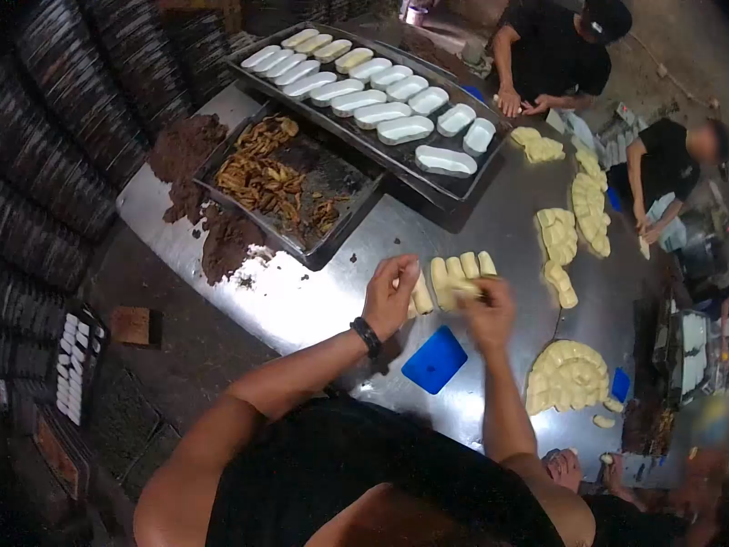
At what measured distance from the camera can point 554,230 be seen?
637 millimetres

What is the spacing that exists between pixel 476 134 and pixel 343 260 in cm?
47.1

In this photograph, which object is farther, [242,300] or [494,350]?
[242,300]

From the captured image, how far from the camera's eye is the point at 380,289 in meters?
0.38

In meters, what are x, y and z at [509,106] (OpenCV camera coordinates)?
(0.510, -0.595, 0.770)

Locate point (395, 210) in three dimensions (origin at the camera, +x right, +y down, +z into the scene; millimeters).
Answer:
(70, -143, 624)

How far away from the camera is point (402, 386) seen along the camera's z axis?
51.2 cm

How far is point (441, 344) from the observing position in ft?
1.77

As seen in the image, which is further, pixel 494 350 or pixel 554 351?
pixel 554 351

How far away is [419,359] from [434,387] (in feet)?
0.22

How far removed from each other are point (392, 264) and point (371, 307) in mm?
66

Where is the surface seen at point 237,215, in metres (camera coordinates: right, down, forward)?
(-0.270, -0.122, 0.545)

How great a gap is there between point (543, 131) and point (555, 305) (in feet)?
2.00

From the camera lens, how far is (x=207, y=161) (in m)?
0.55

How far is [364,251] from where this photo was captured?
1.929ft

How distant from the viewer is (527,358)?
22.07 inches

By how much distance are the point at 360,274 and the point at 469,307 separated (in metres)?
0.25

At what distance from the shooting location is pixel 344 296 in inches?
21.60

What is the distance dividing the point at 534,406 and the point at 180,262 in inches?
33.98

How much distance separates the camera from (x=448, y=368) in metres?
0.52
